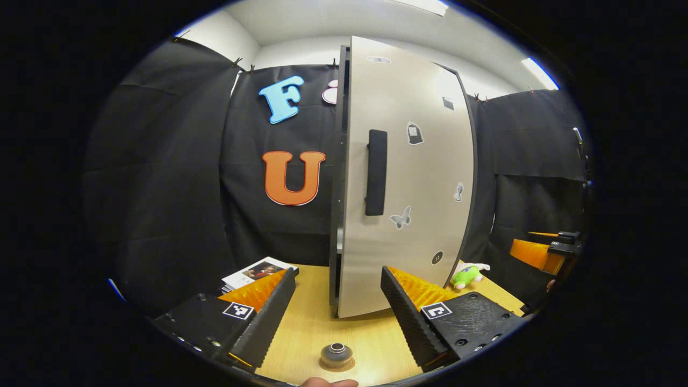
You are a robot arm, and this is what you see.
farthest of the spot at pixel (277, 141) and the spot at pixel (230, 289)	The spot at pixel (277, 141)
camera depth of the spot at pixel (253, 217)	76.9cm
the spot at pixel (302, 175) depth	78.8cm
